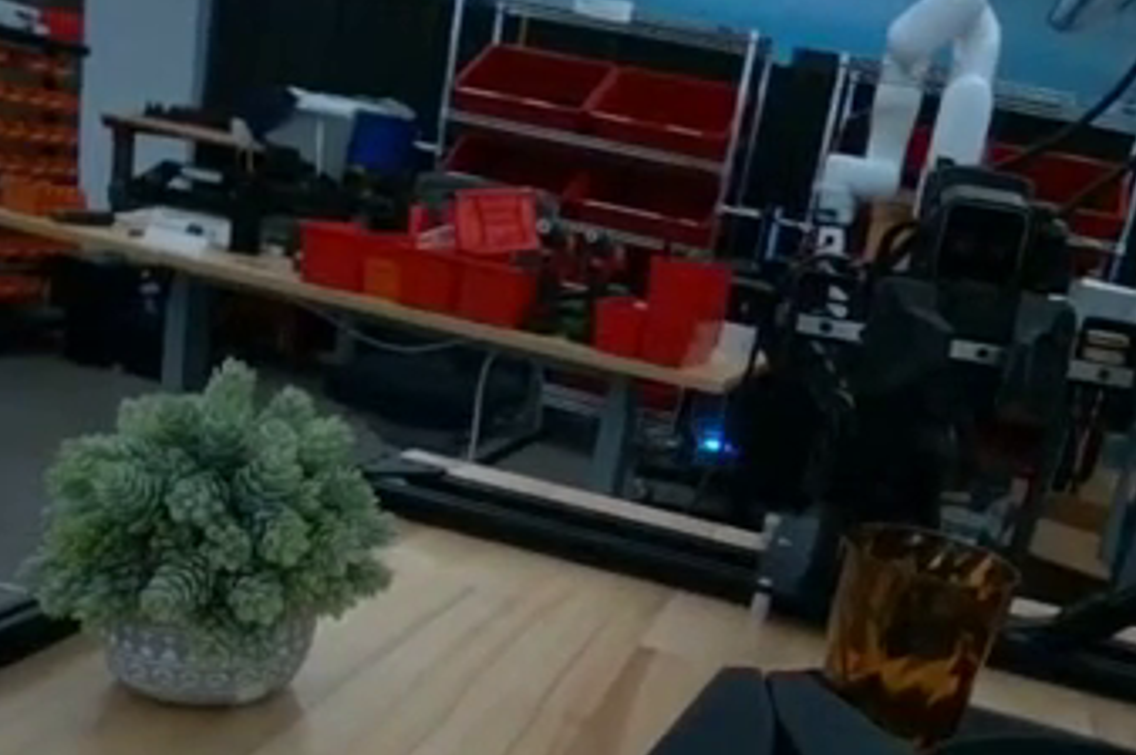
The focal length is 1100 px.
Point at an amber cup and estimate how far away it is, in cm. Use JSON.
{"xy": [928, 584], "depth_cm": 52.4}
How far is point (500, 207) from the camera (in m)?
2.397
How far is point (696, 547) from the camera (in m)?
0.809
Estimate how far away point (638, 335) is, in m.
2.408
